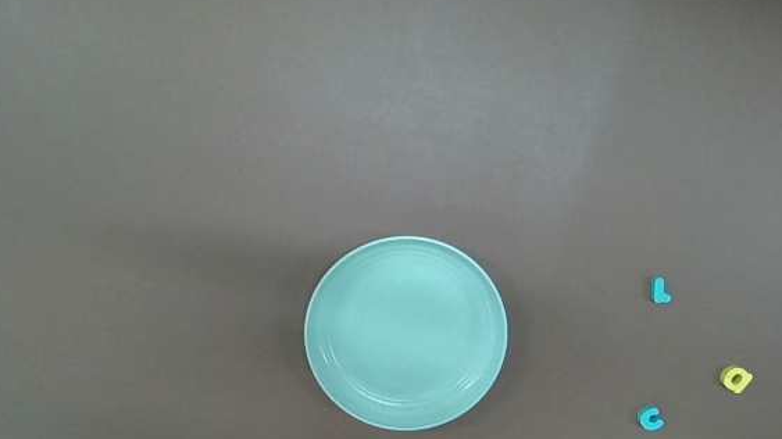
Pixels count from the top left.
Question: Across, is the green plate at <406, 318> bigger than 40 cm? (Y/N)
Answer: N

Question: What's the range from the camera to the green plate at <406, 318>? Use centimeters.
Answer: about 54.3 cm

